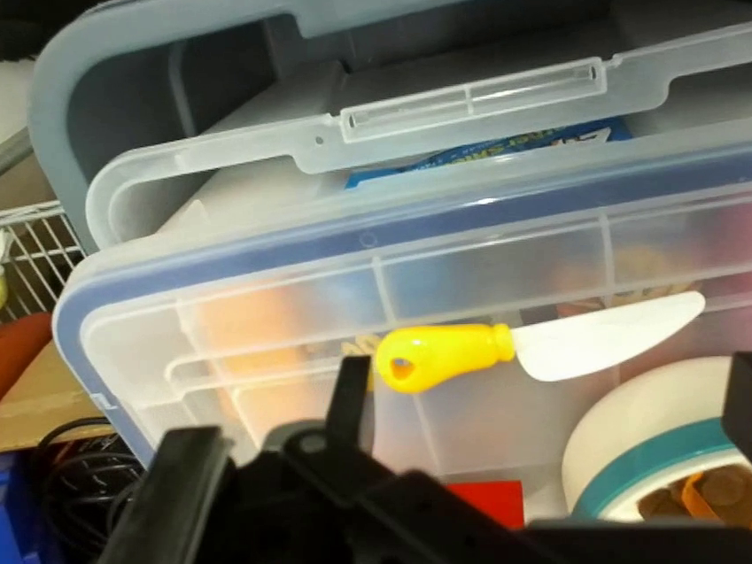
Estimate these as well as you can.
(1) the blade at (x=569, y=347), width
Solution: 23 millimeters
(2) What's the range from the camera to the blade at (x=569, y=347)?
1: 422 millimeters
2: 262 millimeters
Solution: 2
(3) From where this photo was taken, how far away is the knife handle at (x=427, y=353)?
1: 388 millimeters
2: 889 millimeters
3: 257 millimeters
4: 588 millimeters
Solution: 3
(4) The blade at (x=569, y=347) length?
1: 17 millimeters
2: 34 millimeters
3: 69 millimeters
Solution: 3
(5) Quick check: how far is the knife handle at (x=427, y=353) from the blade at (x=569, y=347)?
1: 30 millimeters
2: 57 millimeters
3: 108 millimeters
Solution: 2
